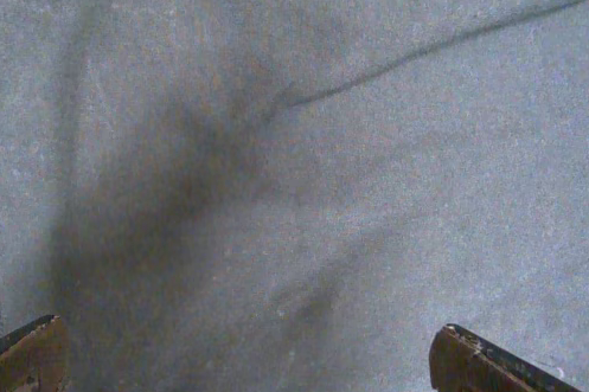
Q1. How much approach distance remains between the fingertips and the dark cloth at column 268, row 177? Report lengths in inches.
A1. 3.2

